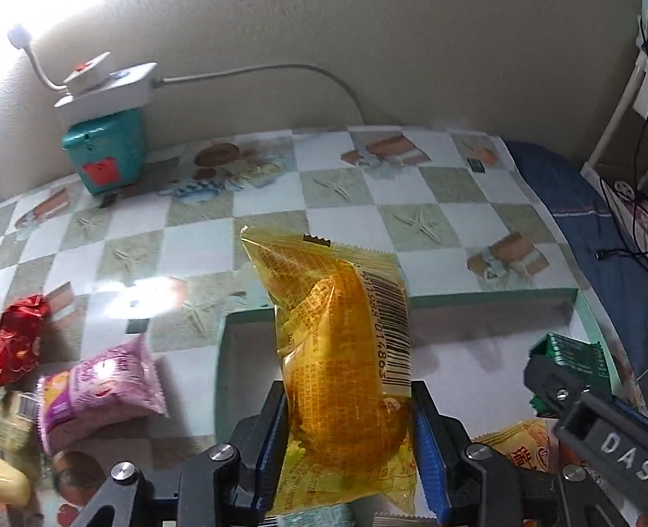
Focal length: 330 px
depth difference (the pink packet seen at [101, 394] farther than the yellow snack packet seen at [342, 345]): 1.9 inches.
the surface at [329, 176] depth estimate: 13.1 inches.
the teal box seen at [104, 150] → the yellow snack packet seen at [342, 345] length: 12.7 inches.
